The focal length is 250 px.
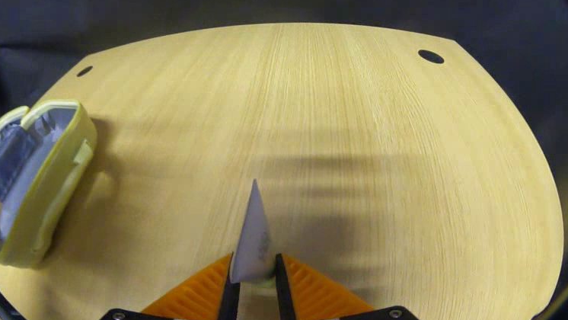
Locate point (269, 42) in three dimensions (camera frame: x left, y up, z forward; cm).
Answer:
(2.1, 26.3, 43.1)

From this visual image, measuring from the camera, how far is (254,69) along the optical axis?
1.229 ft

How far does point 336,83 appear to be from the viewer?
1.110 feet

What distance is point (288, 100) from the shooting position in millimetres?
322

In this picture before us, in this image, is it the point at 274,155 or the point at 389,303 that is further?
the point at 274,155

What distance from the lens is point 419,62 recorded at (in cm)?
36.9

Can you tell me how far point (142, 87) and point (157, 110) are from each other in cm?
10.6

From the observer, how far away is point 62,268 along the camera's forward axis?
0.175 meters

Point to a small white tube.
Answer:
(255, 236)

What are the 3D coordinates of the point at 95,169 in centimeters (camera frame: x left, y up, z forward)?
(26.2, -1.7, 26.8)

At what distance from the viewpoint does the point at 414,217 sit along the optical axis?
0.211 m

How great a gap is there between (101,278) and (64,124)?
30.5cm

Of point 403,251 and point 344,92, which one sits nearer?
point 403,251

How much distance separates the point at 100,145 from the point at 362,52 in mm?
478

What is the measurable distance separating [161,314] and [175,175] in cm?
20.6

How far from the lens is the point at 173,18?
46.8cm

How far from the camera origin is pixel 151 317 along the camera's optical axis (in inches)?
2.57

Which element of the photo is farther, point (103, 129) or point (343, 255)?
point (103, 129)
